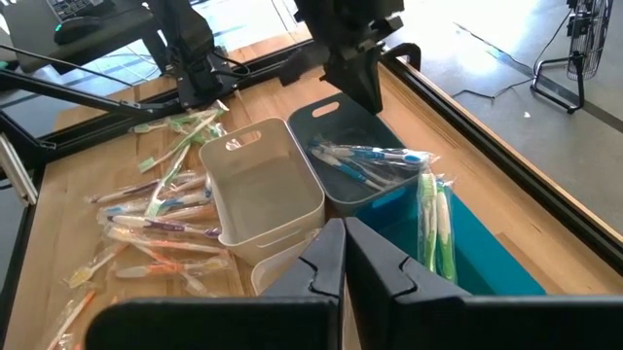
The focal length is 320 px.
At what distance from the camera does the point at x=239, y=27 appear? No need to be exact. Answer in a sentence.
I'd say 108 in.
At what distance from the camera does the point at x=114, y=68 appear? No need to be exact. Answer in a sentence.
I'd say 98 in.
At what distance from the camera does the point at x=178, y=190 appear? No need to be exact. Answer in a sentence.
I'd say 20 in.
